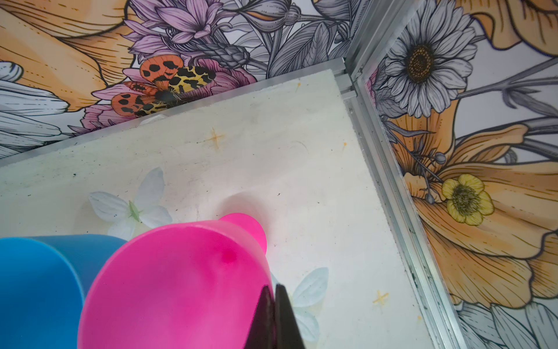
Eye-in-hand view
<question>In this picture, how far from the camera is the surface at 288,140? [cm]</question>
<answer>28.7</answer>
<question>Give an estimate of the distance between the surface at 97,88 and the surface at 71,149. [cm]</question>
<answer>10.6</answer>
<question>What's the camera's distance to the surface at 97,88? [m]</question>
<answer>0.238</answer>
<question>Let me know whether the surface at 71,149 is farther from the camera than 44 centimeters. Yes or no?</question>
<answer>No</answer>
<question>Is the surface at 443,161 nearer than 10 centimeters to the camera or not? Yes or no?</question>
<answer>No</answer>
